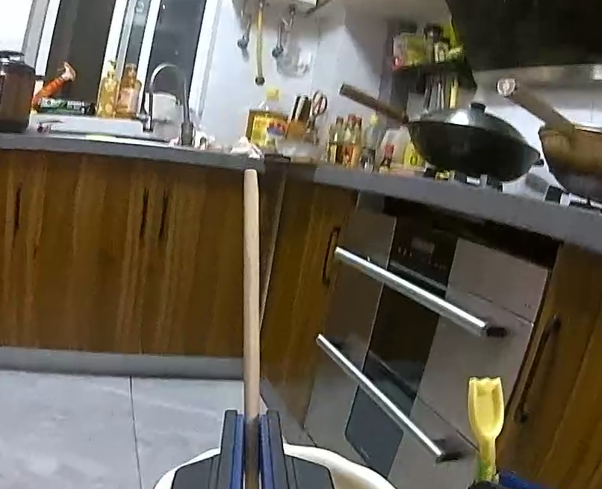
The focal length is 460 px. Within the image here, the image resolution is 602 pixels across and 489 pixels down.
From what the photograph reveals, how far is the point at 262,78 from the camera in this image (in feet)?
6.398

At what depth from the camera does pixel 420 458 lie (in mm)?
719

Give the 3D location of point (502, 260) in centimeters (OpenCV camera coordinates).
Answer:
(29.7, 1.4, 63.5)

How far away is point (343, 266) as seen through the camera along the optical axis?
1.086 metres

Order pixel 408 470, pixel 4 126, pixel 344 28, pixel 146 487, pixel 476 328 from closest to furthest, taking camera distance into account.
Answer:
1. pixel 476 328
2. pixel 408 470
3. pixel 146 487
4. pixel 4 126
5. pixel 344 28

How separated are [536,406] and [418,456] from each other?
0.277m

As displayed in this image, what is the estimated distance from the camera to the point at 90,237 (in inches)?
51.80

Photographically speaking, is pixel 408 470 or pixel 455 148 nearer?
pixel 408 470

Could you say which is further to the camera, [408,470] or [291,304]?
[291,304]

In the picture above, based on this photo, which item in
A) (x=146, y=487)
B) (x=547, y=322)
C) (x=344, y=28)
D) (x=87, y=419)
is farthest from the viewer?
(x=344, y=28)

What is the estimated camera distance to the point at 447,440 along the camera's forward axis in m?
0.666

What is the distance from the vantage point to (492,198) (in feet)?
2.067

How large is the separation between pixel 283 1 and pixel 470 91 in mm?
920

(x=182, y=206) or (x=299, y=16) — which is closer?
(x=182, y=206)

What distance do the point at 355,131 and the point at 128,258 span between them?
99.0 centimetres

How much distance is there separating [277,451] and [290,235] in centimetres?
131.3

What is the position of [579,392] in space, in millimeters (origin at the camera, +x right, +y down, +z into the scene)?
(349, 163, 469)

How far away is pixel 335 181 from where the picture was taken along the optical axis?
1.118 m

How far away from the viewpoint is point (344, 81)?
1851mm

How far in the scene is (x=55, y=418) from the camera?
111.3 cm

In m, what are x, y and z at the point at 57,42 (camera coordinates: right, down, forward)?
(-1.047, -0.956, 1.726)

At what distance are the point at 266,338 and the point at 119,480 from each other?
70.2cm

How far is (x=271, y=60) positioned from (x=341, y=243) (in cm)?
120.0
